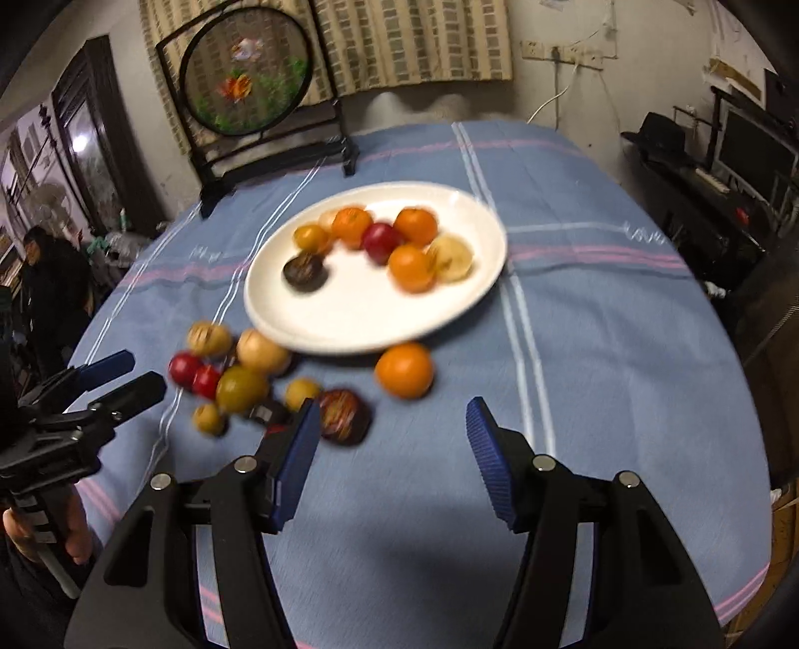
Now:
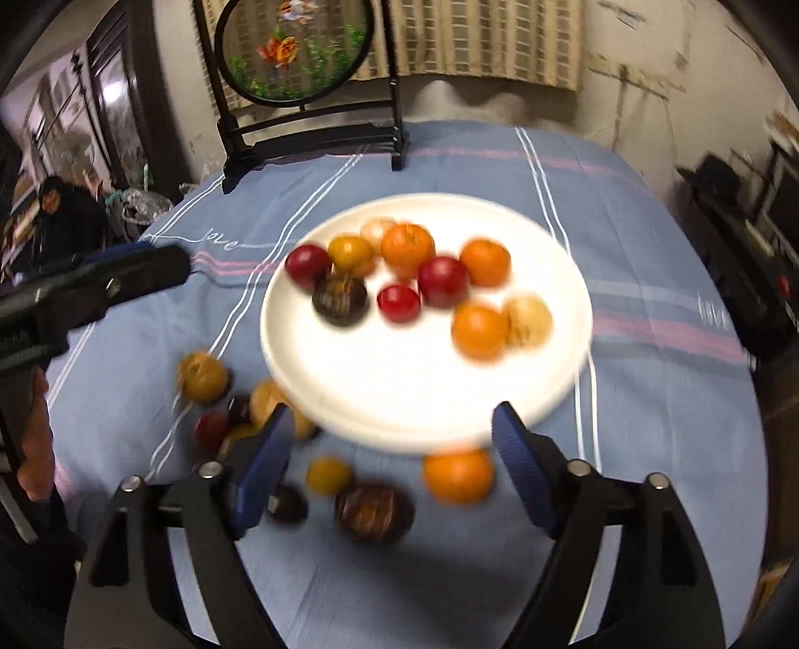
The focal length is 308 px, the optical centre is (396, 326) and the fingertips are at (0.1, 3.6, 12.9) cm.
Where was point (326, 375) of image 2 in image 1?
[297, 320]
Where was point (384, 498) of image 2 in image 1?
[346, 399]
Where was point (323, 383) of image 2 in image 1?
[295, 325]
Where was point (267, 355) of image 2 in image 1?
[251, 314]
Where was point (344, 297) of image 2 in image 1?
[306, 267]
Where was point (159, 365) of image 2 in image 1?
[163, 354]
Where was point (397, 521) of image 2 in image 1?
[359, 419]
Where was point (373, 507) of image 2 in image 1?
[338, 409]
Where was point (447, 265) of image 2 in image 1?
[380, 229]
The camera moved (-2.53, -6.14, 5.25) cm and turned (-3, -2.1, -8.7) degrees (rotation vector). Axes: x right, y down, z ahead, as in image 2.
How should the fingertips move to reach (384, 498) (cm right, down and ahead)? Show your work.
Same point in image 1: (346, 399)
Lens distortion: too large to triangulate
Estimated depth ≈ 14.5 cm
Right of the camera ≈ -0.6 cm
Down from the camera ≈ 9.2 cm
From the fingertips = (right, down, depth) − fingertips = (-0.6, 9.2, 14.5) − (0.1, 3.6, 12.9) = (-0.7, 5.6, 1.6) cm
Between the fingers? no
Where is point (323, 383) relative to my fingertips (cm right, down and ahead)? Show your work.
Same point in image 1: (295, 325)
Lens distortion: small
Without the rotation = (295, 325) rotated by (3, 2.1, 8.7) degrees = (310, 295)
Shift in y = 295 − 383 = -88 px
Pixels from centre = 295 − 326 = -31 px
Depth = (focal length × move down − pixels from centre × move ahead) / shift = (308 × (-6.14) − (-31) × 5.25) / (-88) = (-1891.12 − (-162.75)) / (-88) = -1728.37 / (-88) = 19.6 cm
Right of the camera ≈ -4.8 cm
Down from the camera ≈ 3.8 cm
From the fingertips = (right, down, depth) − fingertips = (-4.8, 3.8, 19.6) − (0.1, 3.6, 12.9) = (-4.9, 0.2, 6.7) cm
Between the fingers? no
